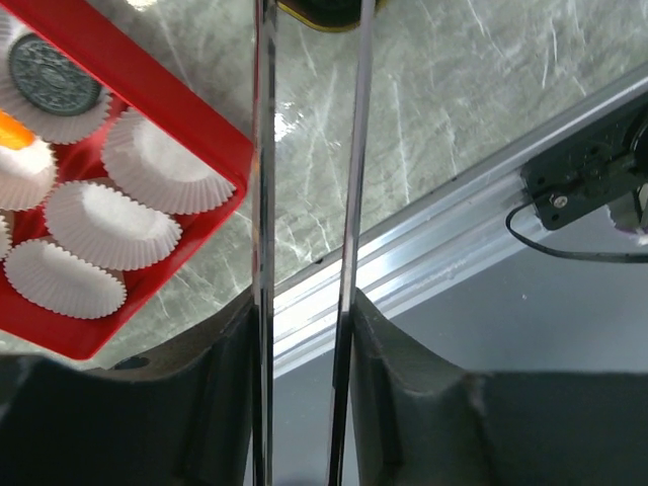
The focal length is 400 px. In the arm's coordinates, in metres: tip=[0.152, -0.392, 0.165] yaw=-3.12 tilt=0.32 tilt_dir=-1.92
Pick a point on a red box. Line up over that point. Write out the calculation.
Red box: pixel (71, 24)
Spot straight below the gripper: (290, 150)
Offset right in the image ≈ -0.104 m
Offset up in the image ≈ 0.081 m
Image right, in the arm's axes = (cos(yaw), sin(yaw)) = (cos(-3.12), sin(-3.12)) = (-1.000, -0.022)
Image up, in the arm's axes = (-sin(yaw), cos(yaw)) = (0.022, -1.000)
Move = offset right × image right + offset up × image up = -0.104 × (-1.000, -0.022) + 0.081 × (0.022, -1.000) = (0.106, -0.079) m
Target = tip + move = (0.152, -0.392) + (0.106, -0.079) = (0.258, -0.471) m
Length of the move = √(0.106² + (-0.079)²) = 0.132 m
Lined up before the move (within 0.02 m)? 0.132 ≥ 0.02, so no
